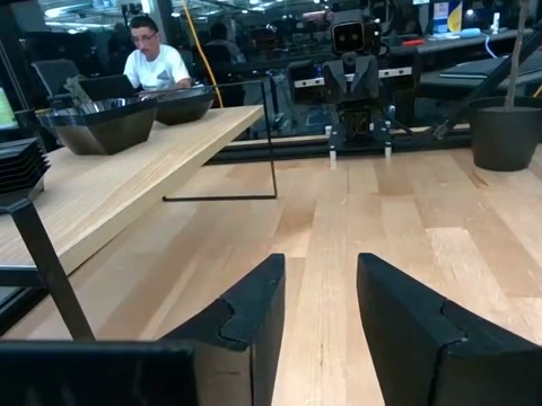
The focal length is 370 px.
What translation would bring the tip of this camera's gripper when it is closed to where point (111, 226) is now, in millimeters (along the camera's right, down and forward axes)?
(-108, -7, 106)

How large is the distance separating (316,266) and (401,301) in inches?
13.08

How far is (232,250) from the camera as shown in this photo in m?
0.461

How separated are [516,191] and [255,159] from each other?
18.93 inches

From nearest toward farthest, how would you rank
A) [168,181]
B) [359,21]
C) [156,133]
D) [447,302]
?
[447,302] < [168,181] < [156,133] < [359,21]

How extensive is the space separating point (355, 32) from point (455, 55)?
33.60 inches

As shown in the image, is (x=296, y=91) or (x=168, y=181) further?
(x=296, y=91)

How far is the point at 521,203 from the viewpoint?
460 mm

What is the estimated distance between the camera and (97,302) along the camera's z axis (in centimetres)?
40.4

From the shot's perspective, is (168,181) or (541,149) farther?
(541,149)

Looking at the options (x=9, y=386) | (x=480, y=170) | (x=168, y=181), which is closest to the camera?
(x=9, y=386)

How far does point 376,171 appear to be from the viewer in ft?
2.070

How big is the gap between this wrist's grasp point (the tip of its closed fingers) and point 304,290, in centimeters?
26.9

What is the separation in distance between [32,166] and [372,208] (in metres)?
0.398

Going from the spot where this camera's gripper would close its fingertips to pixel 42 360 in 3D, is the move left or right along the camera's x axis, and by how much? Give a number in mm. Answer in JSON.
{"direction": "left", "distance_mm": 38}

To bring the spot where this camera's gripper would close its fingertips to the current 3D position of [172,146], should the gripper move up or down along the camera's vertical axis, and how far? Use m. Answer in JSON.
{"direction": "up", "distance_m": 0.075}

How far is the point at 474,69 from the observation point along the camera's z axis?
105.5cm

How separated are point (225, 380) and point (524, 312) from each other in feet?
1.120

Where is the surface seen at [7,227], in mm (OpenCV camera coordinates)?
(-156, 14, 224)

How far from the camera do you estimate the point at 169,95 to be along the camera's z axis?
0.472 m

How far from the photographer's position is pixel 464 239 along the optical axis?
40.4cm

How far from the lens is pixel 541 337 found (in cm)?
26.8

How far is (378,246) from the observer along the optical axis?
41.8 cm

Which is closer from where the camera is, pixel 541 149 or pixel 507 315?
pixel 507 315

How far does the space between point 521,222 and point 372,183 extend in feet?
0.730

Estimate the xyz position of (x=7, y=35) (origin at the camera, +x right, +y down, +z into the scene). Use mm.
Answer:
(-2294, -1460, 3296)

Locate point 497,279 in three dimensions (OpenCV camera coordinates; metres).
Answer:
(0.217, 0.073, 0.337)
